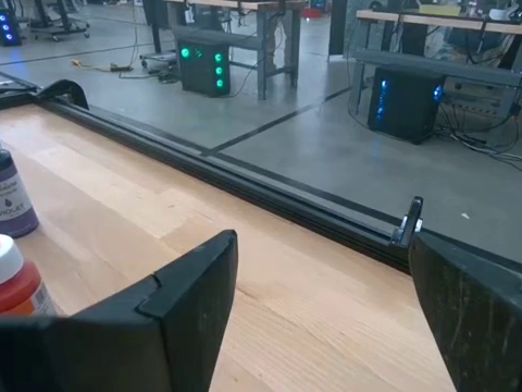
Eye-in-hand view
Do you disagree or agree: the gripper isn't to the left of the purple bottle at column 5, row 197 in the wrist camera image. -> agree
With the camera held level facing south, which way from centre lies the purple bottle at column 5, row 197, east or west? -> east
